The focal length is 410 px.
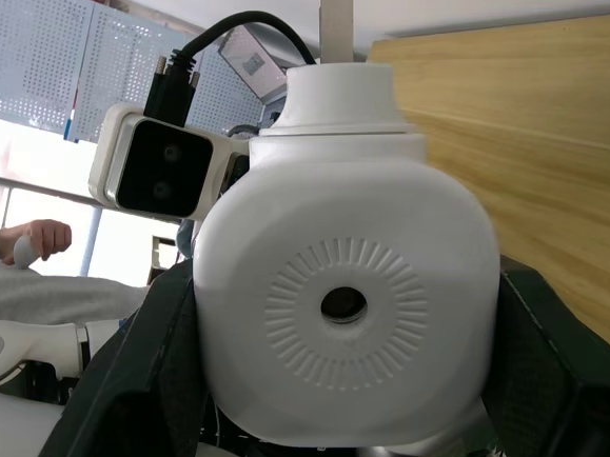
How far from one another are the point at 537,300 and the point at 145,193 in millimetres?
164

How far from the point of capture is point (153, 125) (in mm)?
180

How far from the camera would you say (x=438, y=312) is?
2.96 inches

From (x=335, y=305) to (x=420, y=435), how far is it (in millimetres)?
31

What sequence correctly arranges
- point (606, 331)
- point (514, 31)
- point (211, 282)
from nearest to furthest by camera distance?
point (211, 282)
point (606, 331)
point (514, 31)

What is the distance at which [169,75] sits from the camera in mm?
183

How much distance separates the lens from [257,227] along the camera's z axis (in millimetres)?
71

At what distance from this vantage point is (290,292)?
0.245ft

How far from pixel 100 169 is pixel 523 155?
1.125 ft

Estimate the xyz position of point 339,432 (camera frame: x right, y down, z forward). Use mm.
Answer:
(7, 40, 82)

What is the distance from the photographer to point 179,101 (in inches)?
7.39

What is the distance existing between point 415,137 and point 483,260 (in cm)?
2.6

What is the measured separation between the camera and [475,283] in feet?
0.243

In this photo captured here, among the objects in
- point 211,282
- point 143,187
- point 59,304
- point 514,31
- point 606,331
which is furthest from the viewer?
point 59,304

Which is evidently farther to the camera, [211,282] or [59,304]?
[59,304]

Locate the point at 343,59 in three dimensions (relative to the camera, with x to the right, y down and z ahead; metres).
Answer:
(0.008, -0.036, 0.087)

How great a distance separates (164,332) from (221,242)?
0.68 inches

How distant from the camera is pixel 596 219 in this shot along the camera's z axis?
297 mm

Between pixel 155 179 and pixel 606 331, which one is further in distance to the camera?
pixel 606 331

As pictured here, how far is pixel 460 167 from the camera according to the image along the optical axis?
43.4 centimetres

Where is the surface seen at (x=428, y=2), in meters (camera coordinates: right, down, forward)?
(0.139, -0.255, 0.456)

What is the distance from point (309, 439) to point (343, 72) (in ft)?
0.233

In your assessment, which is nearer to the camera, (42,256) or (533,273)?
(533,273)
